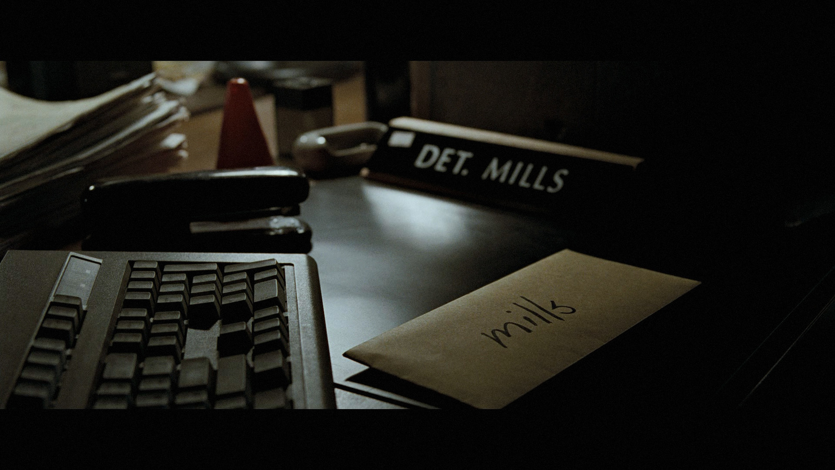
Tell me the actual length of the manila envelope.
It measures roughly 21.9 cm.
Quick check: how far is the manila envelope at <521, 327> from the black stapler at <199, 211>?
approx 25.7 cm
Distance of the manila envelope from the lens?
Estimated at 61.6 cm.
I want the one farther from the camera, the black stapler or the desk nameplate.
the desk nameplate
